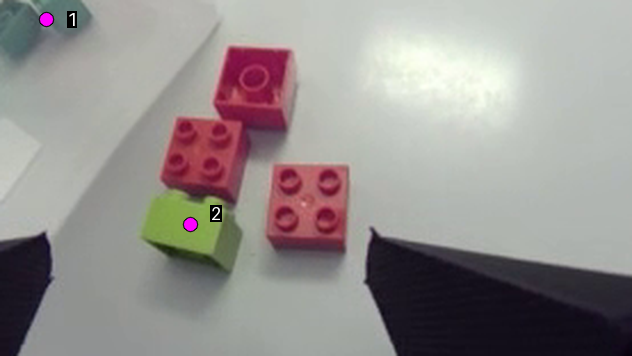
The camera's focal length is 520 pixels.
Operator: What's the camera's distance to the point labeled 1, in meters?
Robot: ~0.158 m
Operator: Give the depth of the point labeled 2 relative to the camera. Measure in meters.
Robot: ~0.196 m
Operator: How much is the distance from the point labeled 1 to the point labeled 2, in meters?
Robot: ~0.095 m
